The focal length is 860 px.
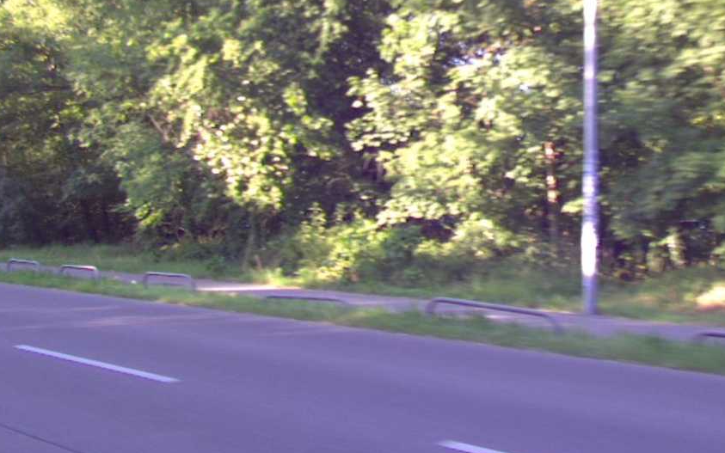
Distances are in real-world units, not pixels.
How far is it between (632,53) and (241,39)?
975cm

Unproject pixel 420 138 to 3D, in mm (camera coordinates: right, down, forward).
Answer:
(1391, -1977, 19792)

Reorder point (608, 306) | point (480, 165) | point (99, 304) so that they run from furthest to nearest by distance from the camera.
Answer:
1. point (480, 165)
2. point (99, 304)
3. point (608, 306)

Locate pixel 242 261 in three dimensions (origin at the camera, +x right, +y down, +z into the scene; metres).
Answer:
(-2.78, 0.79, 20.64)

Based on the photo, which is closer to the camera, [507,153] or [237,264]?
[507,153]

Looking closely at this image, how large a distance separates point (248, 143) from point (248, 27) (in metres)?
6.48

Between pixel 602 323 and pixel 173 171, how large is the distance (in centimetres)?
1192

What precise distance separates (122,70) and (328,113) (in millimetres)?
5279

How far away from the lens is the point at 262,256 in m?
20.7

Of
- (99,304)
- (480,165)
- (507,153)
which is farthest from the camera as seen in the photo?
(480,165)

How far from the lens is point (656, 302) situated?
13.3 m

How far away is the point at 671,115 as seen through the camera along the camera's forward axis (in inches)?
479

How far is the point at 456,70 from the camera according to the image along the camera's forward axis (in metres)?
19.5

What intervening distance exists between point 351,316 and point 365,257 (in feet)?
21.1

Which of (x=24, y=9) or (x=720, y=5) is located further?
(x=24, y=9)

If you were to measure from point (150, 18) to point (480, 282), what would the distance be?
11.3 metres

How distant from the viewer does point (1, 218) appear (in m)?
31.9

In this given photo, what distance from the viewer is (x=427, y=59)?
58.1 ft

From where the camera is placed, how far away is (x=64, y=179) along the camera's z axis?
34619 millimetres

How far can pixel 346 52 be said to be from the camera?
81.8 ft

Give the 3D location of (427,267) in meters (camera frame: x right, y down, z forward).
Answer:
(1.35, 0.82, 17.63)

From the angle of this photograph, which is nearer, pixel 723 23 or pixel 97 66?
pixel 723 23

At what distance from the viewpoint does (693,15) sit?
12.0 meters
